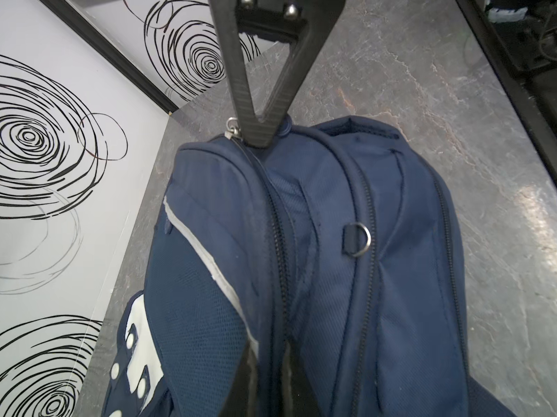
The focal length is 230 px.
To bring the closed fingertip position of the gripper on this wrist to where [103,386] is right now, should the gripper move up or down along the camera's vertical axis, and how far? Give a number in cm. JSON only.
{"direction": "down", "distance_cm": 24.6}

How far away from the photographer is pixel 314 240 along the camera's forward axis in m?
0.11

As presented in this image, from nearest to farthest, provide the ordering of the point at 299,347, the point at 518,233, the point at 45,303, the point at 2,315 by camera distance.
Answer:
the point at 299,347 → the point at 518,233 → the point at 2,315 → the point at 45,303

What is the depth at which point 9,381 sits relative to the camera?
0.39 m

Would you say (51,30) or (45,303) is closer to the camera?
(45,303)

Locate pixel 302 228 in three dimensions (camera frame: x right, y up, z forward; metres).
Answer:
(0.012, -0.009, 0.116)

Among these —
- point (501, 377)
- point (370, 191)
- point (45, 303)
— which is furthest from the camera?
point (45, 303)

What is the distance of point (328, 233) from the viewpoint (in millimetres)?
114

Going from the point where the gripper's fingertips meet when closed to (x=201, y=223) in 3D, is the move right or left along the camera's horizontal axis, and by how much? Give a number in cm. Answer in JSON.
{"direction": "left", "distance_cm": 4.0}

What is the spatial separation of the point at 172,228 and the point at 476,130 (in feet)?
1.03

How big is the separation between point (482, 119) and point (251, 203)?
0.29 metres

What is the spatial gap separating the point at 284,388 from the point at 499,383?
20.9 centimetres

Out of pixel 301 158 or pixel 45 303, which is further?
pixel 45 303

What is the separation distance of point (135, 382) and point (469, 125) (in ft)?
1.40

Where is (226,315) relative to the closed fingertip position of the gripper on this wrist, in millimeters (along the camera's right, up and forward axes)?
(-19, 7, 11)

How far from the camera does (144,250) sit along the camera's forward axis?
1.661 ft

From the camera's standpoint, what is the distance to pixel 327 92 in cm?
40.0

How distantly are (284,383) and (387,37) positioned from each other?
1.523 ft

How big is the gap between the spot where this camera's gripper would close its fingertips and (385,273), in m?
0.06

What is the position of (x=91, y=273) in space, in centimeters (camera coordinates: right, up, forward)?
(-43.4, -14.1, 52.1)

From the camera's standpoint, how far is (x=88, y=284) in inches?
20.16

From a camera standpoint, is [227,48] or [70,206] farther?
[70,206]

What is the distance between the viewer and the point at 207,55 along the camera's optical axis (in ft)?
2.15

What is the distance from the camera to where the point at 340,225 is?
0.12 meters

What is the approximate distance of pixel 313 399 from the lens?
0.201 ft

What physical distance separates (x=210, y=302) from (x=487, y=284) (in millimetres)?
228

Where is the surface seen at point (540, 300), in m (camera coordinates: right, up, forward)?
(0.199, -0.066, 0.183)
